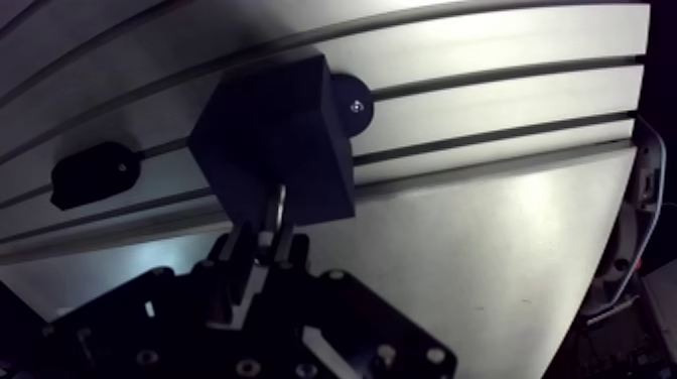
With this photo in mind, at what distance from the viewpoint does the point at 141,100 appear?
0.249 m

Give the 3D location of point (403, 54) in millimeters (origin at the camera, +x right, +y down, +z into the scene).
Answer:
(43, -91, 227)

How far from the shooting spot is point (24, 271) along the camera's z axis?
39.0 cm

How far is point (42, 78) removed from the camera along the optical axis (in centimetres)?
23.1

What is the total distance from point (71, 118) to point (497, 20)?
0.322 m

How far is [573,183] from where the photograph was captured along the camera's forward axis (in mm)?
280

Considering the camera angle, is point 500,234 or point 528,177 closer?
point 528,177

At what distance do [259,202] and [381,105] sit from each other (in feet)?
0.343

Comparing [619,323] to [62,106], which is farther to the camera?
[619,323]

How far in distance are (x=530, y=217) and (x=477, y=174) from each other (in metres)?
0.074

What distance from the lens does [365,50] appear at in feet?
0.743

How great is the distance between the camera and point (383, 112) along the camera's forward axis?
0.257 meters

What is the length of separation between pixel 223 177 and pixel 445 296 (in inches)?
10.99

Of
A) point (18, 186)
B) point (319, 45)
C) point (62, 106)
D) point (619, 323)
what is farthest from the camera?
point (619, 323)

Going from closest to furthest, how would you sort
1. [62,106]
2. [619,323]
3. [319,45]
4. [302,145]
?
[302,145], [319,45], [62,106], [619,323]

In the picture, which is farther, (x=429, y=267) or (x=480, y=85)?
(x=429, y=267)

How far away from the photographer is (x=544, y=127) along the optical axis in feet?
0.858

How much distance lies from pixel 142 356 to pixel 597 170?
33.3 cm

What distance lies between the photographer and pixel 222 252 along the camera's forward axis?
145 mm

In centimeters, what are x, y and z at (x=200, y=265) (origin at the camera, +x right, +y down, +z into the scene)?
(-4.8, 2.4, 13.2)

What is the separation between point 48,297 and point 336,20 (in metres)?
0.527

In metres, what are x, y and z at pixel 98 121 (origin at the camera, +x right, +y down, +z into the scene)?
(-0.187, -0.062, 0.259)

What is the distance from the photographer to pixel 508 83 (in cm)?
23.6
